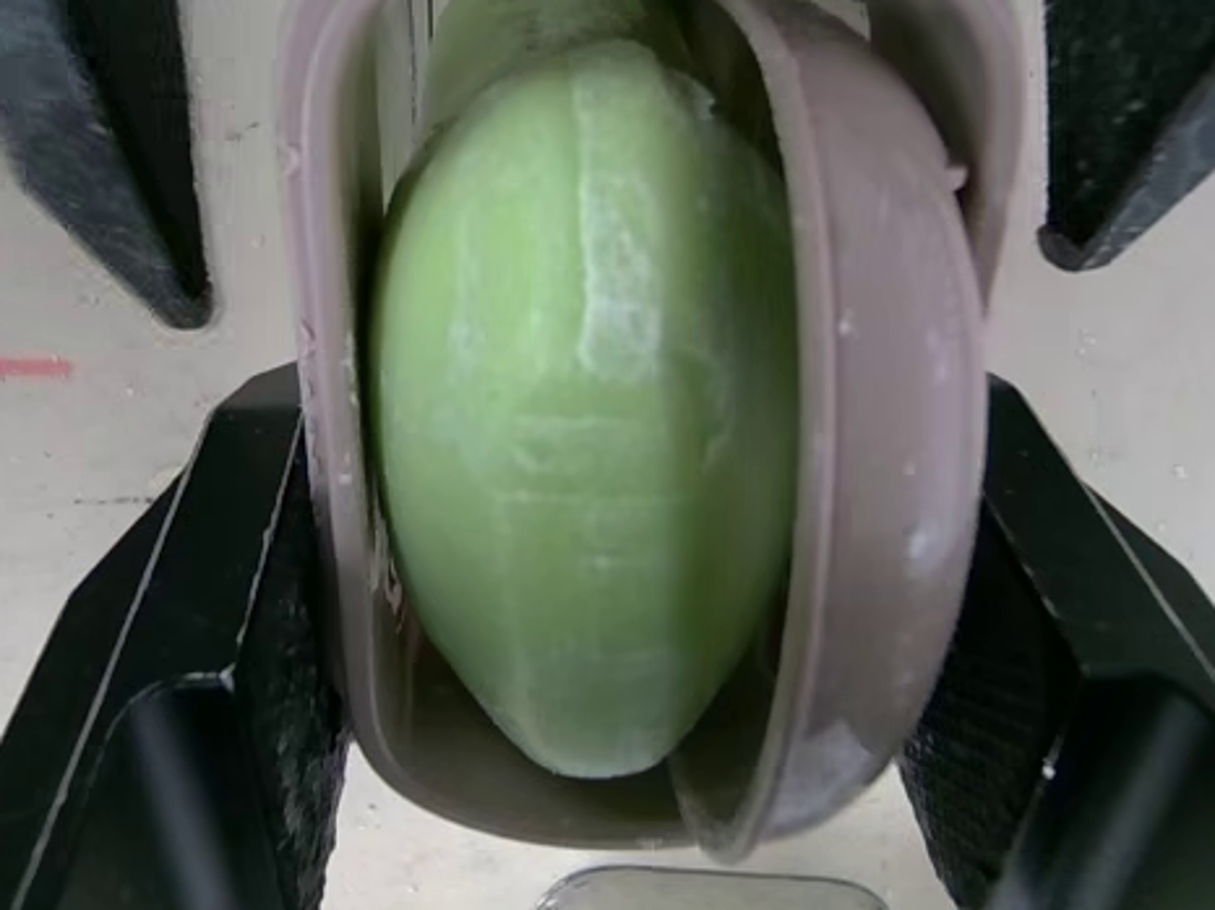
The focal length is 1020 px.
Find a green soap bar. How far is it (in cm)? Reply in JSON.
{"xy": [585, 332], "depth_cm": 5.3}
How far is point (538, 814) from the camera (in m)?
0.068
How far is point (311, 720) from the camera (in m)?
0.068
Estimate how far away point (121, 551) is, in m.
0.065
